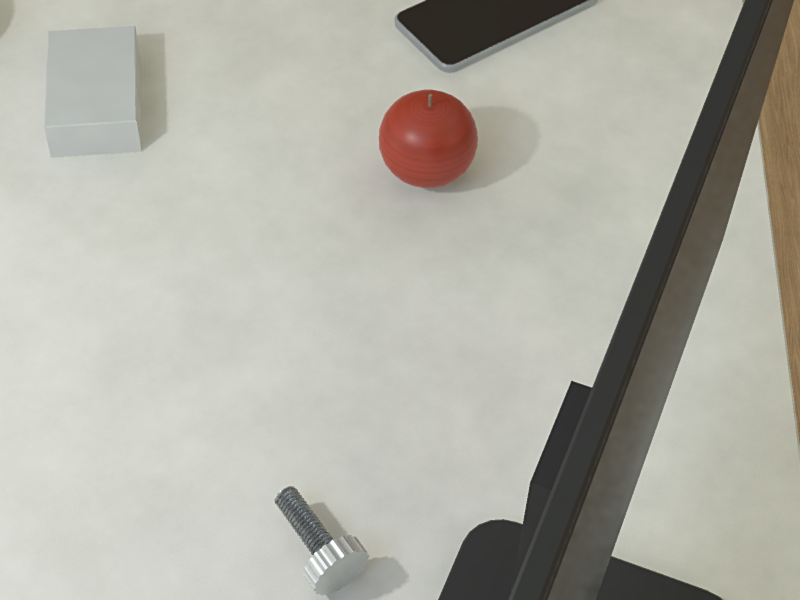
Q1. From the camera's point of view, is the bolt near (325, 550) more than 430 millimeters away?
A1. Yes

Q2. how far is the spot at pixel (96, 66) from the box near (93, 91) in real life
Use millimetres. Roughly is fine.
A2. About 27 millimeters apart.

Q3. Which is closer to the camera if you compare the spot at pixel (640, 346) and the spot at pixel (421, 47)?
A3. Looks like the spot at pixel (640, 346).

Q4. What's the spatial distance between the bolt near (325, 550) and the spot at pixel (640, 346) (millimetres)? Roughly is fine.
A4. That's roughly 461 millimeters.

